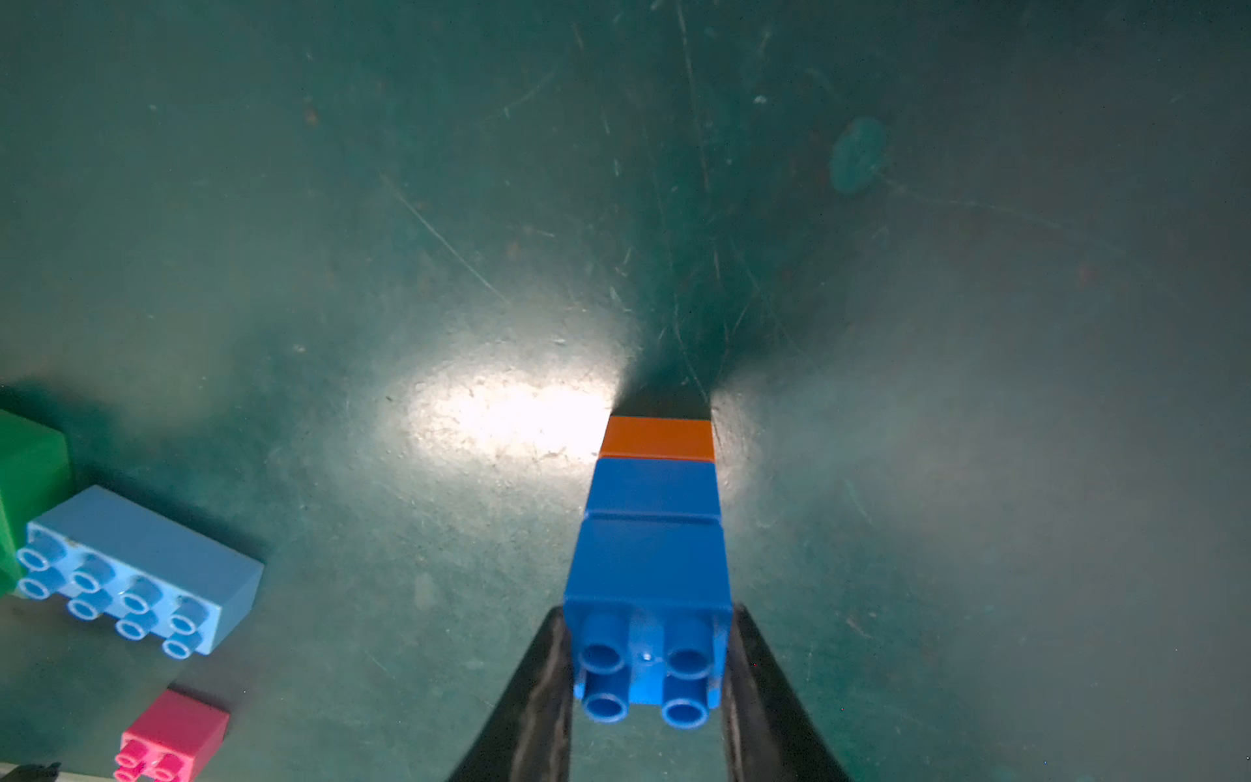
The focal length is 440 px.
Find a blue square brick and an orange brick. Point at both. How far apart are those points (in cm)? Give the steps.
Blue square brick: at (649, 607), depth ≈ 8.0 cm
Orange brick: at (636, 438), depth ≈ 12.3 cm
Offset across the image ≈ 2.4 cm
Depth offset = 12.3 - 8.0 = 4.3 cm
Distance = √(offset across the image² + depth offset²) = √(2.4² + 4.3²) = 4.9 cm
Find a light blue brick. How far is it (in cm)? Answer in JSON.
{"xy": [154, 577], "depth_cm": 15.7}
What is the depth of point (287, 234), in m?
0.125
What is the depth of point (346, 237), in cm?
12.3
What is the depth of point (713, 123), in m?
0.104
